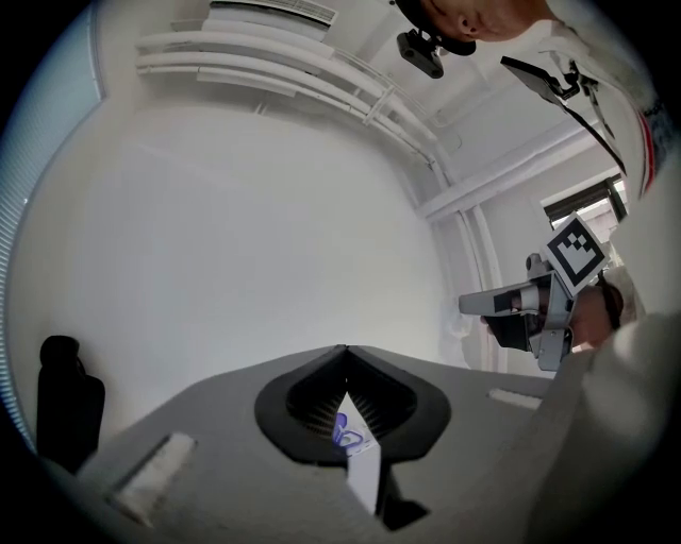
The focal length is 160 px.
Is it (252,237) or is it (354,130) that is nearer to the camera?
(252,237)

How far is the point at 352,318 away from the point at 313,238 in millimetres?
472

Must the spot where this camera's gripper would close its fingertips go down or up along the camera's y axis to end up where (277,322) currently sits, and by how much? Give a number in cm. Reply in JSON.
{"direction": "down", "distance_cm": 17.4}

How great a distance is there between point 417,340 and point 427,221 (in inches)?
48.37

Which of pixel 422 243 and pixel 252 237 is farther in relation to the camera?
pixel 422 243

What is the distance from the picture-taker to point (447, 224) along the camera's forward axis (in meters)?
1.611

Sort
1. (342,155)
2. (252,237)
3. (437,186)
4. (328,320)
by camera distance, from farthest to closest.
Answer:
(437,186) > (342,155) > (328,320) > (252,237)

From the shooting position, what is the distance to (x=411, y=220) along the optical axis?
55.04 inches

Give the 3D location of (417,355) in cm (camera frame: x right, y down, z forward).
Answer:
(54.3, 62.6, 101.8)

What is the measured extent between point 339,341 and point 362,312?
7.95 inches

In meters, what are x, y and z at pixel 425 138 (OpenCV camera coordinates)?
(0.897, -1.427, 1.341)

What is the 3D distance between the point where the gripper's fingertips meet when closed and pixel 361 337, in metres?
0.786

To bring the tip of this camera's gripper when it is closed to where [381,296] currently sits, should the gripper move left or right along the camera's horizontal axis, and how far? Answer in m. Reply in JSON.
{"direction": "right", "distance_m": 0.233}

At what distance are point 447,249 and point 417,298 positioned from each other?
2.875 feet

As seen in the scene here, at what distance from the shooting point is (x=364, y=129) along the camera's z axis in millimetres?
1488

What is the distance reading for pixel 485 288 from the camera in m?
1.167

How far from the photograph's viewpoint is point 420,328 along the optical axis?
1099mm

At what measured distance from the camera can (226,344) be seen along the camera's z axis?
512mm

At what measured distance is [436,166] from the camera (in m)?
1.473

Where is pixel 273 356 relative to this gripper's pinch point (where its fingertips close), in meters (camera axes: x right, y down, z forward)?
(-0.296, 0.314, 0.485)

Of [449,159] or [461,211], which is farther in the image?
[461,211]

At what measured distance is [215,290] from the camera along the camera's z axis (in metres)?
0.540

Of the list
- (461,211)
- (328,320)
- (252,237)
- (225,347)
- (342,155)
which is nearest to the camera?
(225,347)

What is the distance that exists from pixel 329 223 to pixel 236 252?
0.513 m

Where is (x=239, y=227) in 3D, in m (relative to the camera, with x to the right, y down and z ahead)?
(-0.467, -0.189, 0.646)

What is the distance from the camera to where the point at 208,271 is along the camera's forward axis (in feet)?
1.770

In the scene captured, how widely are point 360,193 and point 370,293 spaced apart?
730mm
